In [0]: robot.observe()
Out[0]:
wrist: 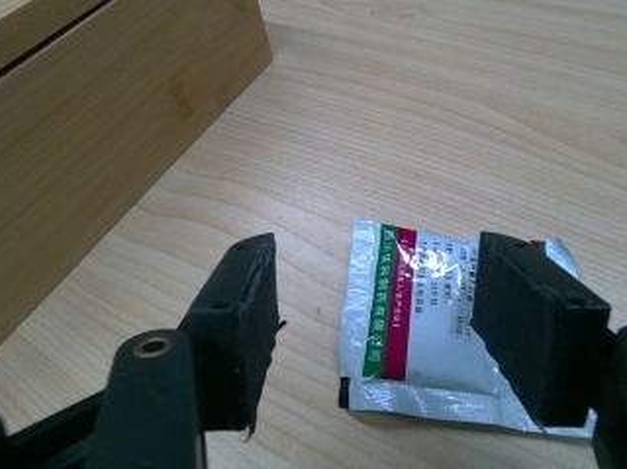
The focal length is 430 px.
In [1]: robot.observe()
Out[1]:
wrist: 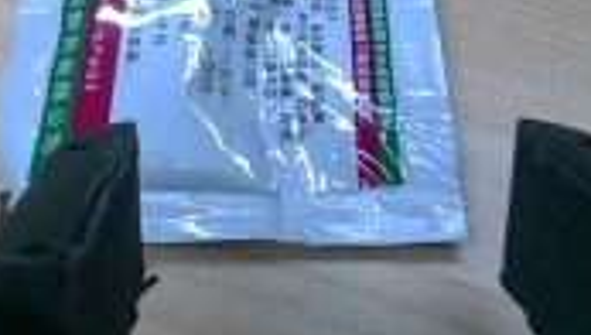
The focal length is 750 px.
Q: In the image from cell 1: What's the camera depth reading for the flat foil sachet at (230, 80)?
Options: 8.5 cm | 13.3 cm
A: 13.3 cm
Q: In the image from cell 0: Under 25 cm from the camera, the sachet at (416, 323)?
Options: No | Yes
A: Yes
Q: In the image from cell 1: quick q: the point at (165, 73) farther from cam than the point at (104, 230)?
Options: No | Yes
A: Yes
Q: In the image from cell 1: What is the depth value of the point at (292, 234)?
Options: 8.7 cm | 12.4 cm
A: 12.4 cm
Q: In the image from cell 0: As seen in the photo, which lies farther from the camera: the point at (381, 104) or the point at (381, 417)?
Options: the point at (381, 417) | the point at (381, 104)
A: the point at (381, 104)
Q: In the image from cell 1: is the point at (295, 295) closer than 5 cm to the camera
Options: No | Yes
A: No
